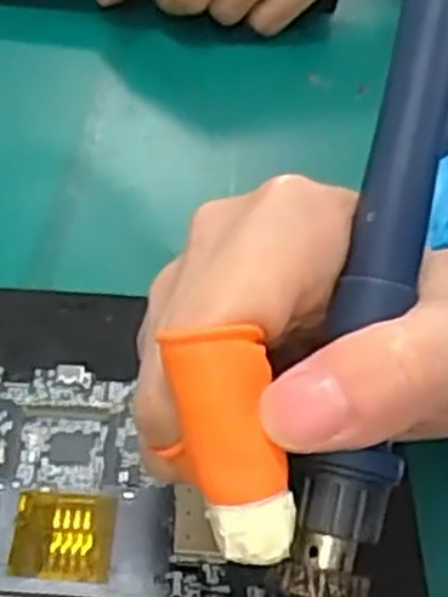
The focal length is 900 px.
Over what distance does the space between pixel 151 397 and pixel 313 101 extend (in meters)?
0.28

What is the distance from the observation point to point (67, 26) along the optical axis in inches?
17.55

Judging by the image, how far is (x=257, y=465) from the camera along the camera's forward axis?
165mm

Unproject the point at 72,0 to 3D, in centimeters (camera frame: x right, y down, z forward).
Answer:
(-7.7, -15.0, 45.3)

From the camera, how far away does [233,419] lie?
0.16 m

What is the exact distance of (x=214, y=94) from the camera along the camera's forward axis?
1.381 ft

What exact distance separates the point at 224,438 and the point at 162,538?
0.231ft

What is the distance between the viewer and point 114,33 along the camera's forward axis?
44.1cm

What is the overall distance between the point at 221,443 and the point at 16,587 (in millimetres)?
80

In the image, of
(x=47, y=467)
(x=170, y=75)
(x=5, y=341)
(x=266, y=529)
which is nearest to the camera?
(x=266, y=529)

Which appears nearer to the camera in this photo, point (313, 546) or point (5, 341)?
point (313, 546)

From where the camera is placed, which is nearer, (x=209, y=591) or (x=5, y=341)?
(x=209, y=591)

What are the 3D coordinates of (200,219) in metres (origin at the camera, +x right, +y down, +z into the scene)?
(-0.005, -0.018, 0.204)

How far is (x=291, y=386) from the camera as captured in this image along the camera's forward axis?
0.550ft

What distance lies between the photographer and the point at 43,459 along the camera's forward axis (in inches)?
9.46

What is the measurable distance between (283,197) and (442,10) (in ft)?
0.17

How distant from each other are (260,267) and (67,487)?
0.10m

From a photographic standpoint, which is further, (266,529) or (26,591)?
(26,591)

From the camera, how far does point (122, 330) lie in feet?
0.95

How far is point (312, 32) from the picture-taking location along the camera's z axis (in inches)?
17.83

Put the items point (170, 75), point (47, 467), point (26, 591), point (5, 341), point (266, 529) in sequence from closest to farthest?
point (266, 529) → point (26, 591) → point (47, 467) → point (5, 341) → point (170, 75)

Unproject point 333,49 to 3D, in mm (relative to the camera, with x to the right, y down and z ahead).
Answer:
(52, -121, 449)

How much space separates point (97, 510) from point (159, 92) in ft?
0.80
